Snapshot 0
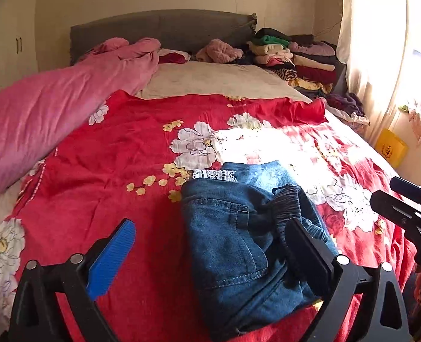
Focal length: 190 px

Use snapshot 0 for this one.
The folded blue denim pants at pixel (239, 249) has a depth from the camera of 16.9 centimetres.
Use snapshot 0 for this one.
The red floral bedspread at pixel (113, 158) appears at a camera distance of 31.3 centimetres.
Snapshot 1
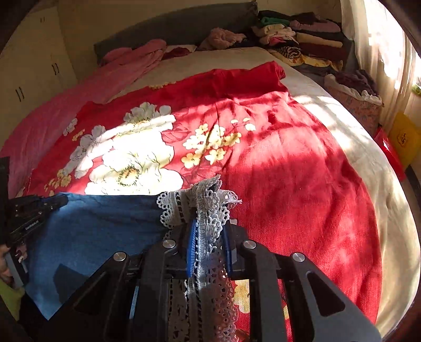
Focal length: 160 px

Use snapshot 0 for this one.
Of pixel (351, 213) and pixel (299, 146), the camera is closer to pixel (351, 213).
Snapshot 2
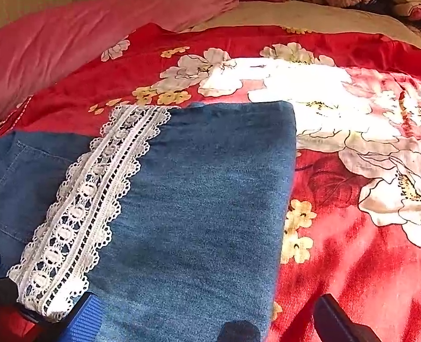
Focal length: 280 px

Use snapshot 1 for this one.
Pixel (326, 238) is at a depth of 11.0 centimetres.
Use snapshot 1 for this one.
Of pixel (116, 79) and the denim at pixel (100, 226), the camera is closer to the denim at pixel (100, 226).
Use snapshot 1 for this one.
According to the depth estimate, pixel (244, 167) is 17.8 centimetres from the camera.
